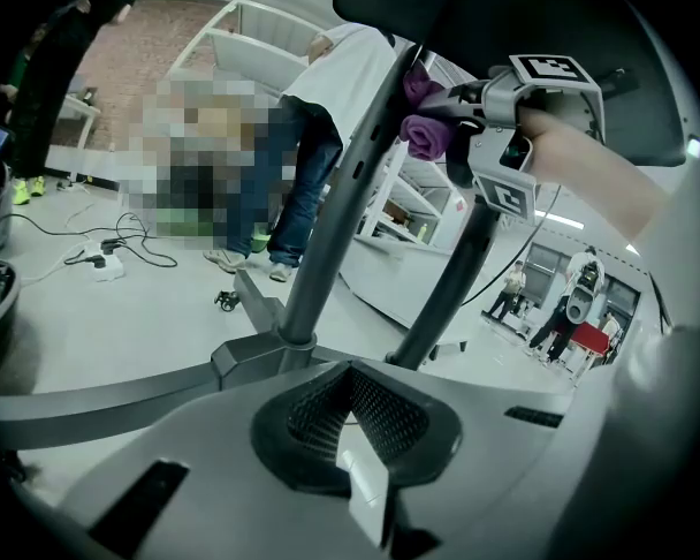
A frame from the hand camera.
So how far away from us is the spot at [366, 366] in this picture in cm?
Answer: 9.8 cm
So how far away from us is the spot at [390, 168] in this picture in cm?
Answer: 141.5 cm
Guess how far the spot at [500, 254] is from the lens. (in cm)
Answer: 392.1 cm
Less than 200 cm between the lens and the spot at [373, 256]?
Answer: Yes
The spot at [390, 168] to the spot at [310, 386], how far in cm?
Answer: 176.0 cm
